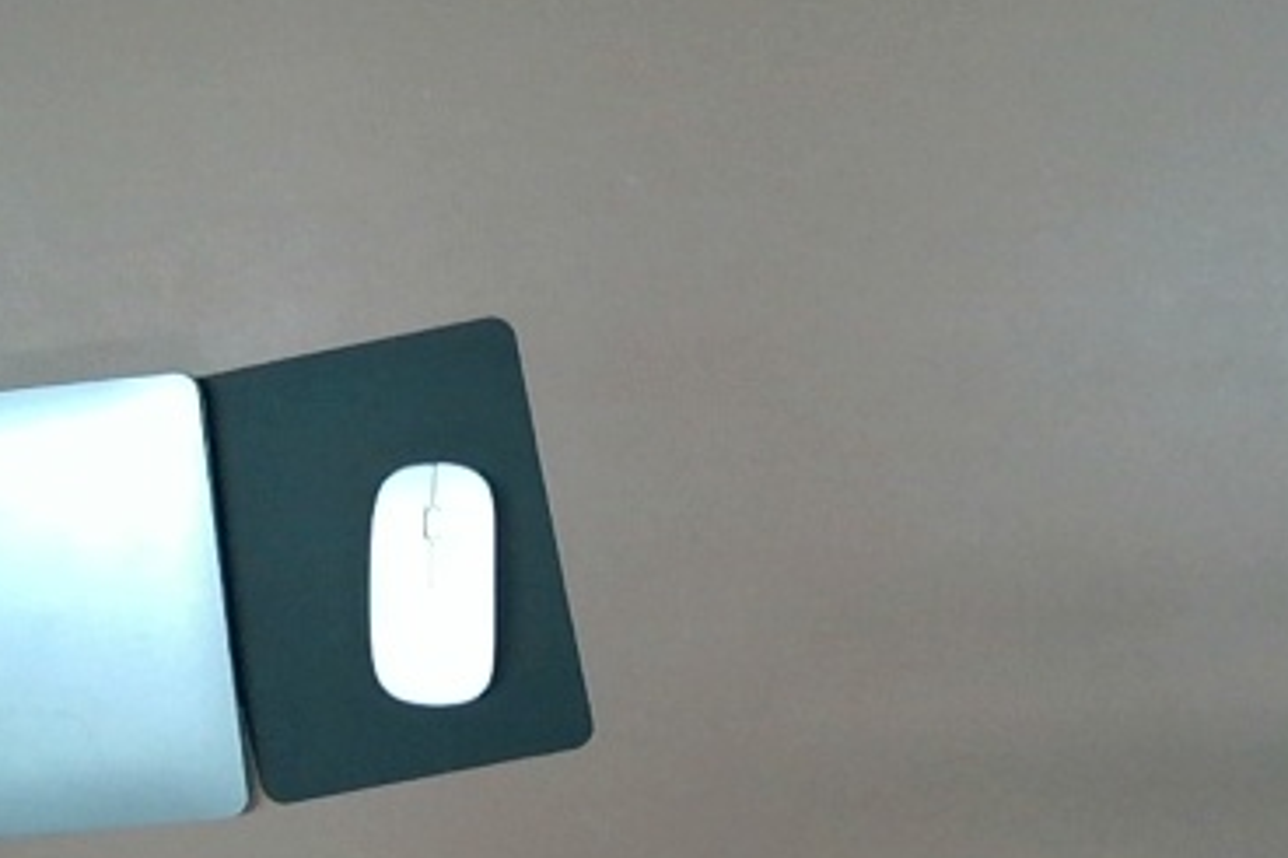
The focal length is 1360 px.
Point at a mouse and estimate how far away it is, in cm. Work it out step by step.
Location: (432, 579)
Endpoints: (432, 464), (432, 705)
Size in pixels = 705 - 464 = 241 px
Real size: about 11.3 cm
Depth = focal length * real size / size in pixels = 1360 * 11.3 / 241 = 63.8 cm
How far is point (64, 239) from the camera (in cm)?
63.4
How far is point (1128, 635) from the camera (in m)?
0.647
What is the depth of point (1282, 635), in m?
0.646
